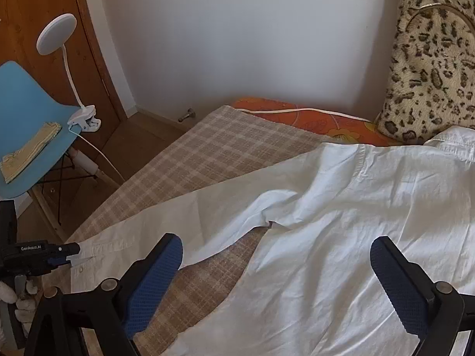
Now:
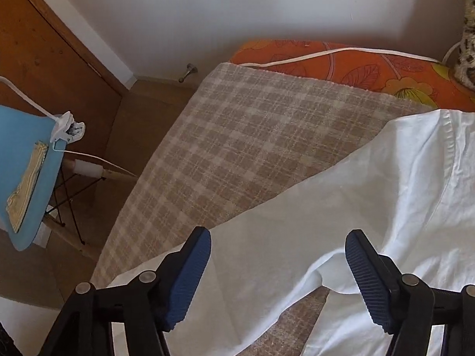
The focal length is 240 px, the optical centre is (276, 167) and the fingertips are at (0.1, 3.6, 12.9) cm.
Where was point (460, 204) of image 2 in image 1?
[363, 191]
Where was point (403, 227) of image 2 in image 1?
[320, 195]
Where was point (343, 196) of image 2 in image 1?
[286, 176]
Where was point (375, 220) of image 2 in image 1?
[302, 187]
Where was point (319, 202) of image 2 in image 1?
[272, 177]
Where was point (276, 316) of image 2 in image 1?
[229, 243]
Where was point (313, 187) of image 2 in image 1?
[270, 170]
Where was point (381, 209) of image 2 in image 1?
[307, 182]
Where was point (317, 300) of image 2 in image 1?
[260, 234]
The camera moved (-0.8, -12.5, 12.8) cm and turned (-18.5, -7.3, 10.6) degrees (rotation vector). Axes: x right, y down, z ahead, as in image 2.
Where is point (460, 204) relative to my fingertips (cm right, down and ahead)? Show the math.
Same point in image 1: (363, 191)
Lens distortion: too large to triangulate
Estimated depth ≈ 16.1 cm
Right of the camera ≈ 16.1 cm
Down from the camera ≈ 3.2 cm
From the fingertips = (right, down, depth) - fingertips = (16.1, 3.2, 16.1) - (0.1, 3.6, 12.9) = (16.0, -0.4, 3.2) cm
Would the fingertips close on that exact spot? no
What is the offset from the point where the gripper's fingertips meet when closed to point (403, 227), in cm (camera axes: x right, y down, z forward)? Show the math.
Same point in image 1: (320, 195)
Lens distortion: large, but it has little effect on this depth
With the camera's turn undone = (320, 195) rotated by (18.5, 7.3, -10.6) degrees = (351, 104)
Shift in y = 104 - 227 = -123 px
Pixels from centre = 104 - 167 = -63 px
Depth = (focal length · move down - pixels from centre · move ahead) / shift = (240 · (-12.5) - (-63) · 12.8) / (-123) = (-3000 - (-806.4)) / (-123) = -2193.6 / (-123) = 17.8 cm
Right of the camera ≈ 10.9 cm
Down from the camera ≈ 5.1 cm
From the fingertips = (right, down, depth) - fingertips = (10.9, 5.1, 17.8) - (0.1, 3.6, 12.9) = (10.8, 1.5, 4.9) cm
Would the fingertips close on that exact spot? no
